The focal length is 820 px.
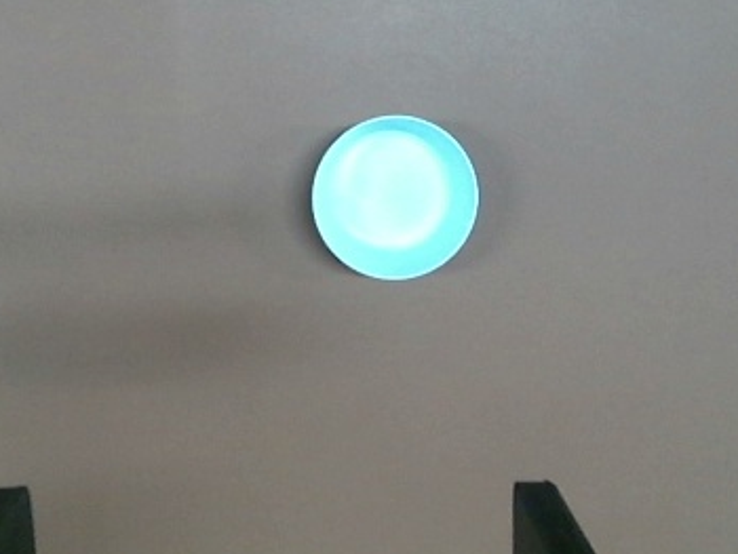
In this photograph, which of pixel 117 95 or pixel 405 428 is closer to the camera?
pixel 117 95

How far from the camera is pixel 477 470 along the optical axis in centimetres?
68.6

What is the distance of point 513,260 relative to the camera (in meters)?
0.647

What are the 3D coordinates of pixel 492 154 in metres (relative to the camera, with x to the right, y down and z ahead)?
(0.094, -0.094, 0.626)

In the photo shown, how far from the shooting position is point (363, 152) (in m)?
0.608

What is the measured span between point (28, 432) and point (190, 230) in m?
0.213

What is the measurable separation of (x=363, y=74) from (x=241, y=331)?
222mm

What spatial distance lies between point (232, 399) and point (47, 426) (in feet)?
0.496

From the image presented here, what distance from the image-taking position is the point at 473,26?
0.602 metres

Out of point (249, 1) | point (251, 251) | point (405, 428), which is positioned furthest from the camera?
point (405, 428)

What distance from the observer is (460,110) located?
2.021ft

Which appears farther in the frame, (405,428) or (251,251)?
(405,428)

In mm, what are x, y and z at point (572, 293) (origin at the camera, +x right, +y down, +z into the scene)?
(160, 12, 656)

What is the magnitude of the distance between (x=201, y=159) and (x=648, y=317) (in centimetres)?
37.3

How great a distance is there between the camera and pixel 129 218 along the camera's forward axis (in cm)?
61.9

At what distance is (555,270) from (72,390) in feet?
1.292

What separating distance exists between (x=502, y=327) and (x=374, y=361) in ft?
0.345

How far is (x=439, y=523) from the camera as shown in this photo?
2.280 ft

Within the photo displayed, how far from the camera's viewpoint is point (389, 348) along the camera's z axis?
658 millimetres

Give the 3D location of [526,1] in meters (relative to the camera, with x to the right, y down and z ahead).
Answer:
(0.117, -0.207, 0.599)

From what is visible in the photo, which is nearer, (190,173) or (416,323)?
(190,173)

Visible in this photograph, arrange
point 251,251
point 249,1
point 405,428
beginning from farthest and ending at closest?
point 405,428 → point 251,251 → point 249,1

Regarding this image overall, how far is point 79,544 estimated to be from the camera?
0.680 meters
